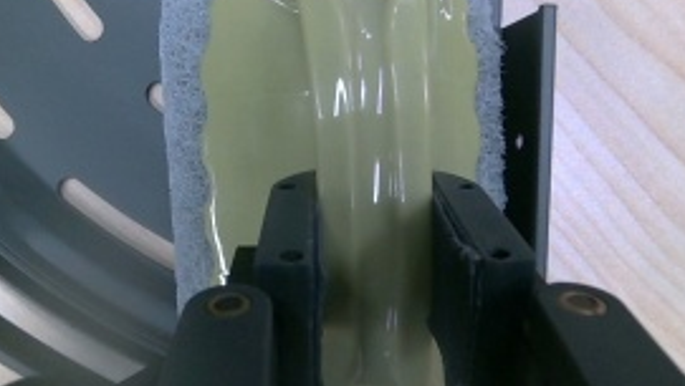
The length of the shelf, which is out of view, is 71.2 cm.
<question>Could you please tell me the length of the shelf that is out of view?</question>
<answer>The shelf is 71.2 cm long.</answer>
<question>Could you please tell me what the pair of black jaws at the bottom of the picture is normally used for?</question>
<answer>Gripping and holding things</answer>
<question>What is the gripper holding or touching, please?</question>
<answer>A glossy, translucent yellow-green ridge</answer>
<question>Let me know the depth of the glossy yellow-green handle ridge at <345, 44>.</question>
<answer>Approximately 9.3 centimeters.</answer>
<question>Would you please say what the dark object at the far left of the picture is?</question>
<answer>It is a dark grey, tray-like piece with elongated slots cut through it.</answer>
